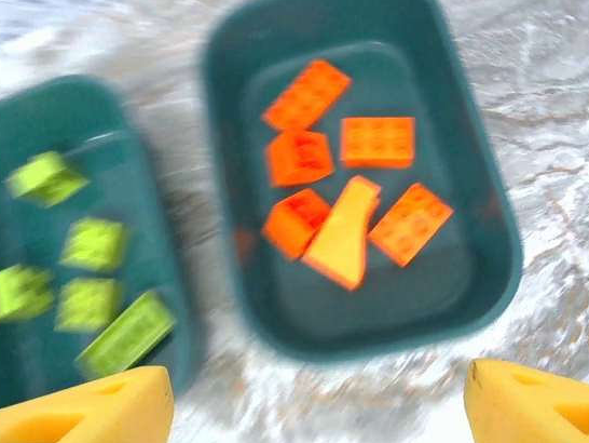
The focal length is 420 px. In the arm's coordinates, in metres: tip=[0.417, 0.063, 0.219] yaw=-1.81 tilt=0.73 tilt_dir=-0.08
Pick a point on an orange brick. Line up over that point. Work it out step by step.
Orange brick: at (418, 214)
Where the gripper would land: (355, 358)
Error right in the picture: about 0.044 m
Error up in the picture: about 0.090 m
Picture right, in the arm's axes = (cos(yaw), sin(yaw)) = (cos(-1.81), sin(-1.81)) = (-0.237, -0.972)
Picture up, in the arm's axes = (-sin(yaw), cos(yaw)) = (0.972, -0.237)
Move = error right * picture right + error up * picture up = 0.044 * (-0.237, -0.972) + 0.090 * (0.972, -0.237) = (0.077, -0.064) m
Target = tip + move = (0.417, 0.063) + (0.077, -0.064) = (0.494, -0.001) m
Length of the move = sqrt(0.077^2 + (-0.064)^2) = 0.100 m
Lined up before moving (within 0.02 m)? 0.100 >= 0.02, so no
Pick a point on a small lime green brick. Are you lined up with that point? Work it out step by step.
Small lime green brick: at (97, 241)
Where the gripper would land: (355, 358)
Error right in the picture: about -0.187 m
Error up in the picture: about 0.083 m
Picture right, in the arm's axes = (cos(yaw), sin(yaw)) = (cos(-1.81), sin(-1.81)) = (-0.237, -0.972)
Picture up, in the arm's axes = (-sin(yaw), cos(yaw)) = (0.972, -0.237)
Move = error right * picture right + error up * picture up = -0.187 * (-0.237, -0.972) + 0.083 * (0.972, -0.237) = (0.125, 0.162) m
Target = tip + move = (0.417, 0.063) + (0.125, 0.162) = (0.542, 0.225) m
Length of the move = sqrt(0.125^2 + 0.162^2) = 0.205 m
Lined up (within 0.02 m)? 0.205 >= 0.02, so no
